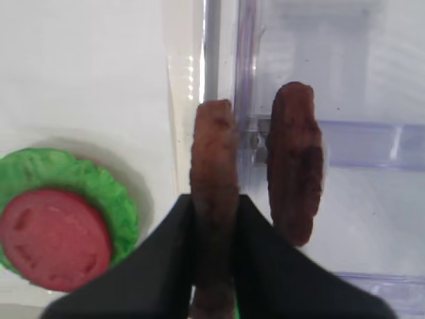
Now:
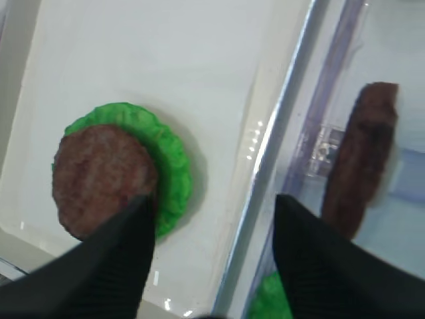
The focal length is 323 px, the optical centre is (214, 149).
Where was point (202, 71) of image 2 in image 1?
[108, 87]
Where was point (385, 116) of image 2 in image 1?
[311, 138]
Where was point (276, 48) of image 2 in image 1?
[181, 46]
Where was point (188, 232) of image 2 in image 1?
hidden
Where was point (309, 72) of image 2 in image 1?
[221, 66]
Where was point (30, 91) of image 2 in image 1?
out of view
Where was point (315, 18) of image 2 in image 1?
[213, 7]
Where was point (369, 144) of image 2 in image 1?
[303, 168]
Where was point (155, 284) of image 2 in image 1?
hidden
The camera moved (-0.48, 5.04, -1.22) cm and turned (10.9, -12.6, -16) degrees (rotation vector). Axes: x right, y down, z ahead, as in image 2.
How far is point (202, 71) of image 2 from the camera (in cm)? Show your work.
Match in image 1: (108, 87)
Lens distortion: small
With the camera's turn undone = (108, 87) rotated by (-10.9, 12.6, 16) degrees = (195, 134)
Parallax in y = 134 − 71 = 63 px
Pixels from centre = 134 − 149 = -15 px
Depth = (focal length × move down − pixels from centre × move ahead) ÷ parallax = (323 × 5.04 − (-15) × (-1.22)) ÷ 63 = (1627.92 − 18.3) ÷ 63 = 1609.62 ÷ 63 = 25.5 cm
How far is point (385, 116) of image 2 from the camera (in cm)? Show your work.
Match in image 1: (311, 138)
Lens distortion: small
With the camera's turn undone = (311, 138) rotated by (-10.9, 12.6, 16) degrees = (388, 243)
Parallax in y = 243 − 116 = 127 px
Pixels from centre = 243 − 149 = 94 px
Depth = (focal length × move down − pixels from centre × move ahead) ÷ parallax = (323 × 5.04 − 94 × (-1.22)) ÷ 127 = (1627.92 − (-114.68)) ÷ 127 = 1742.6 ÷ 127 = 13.7 cm
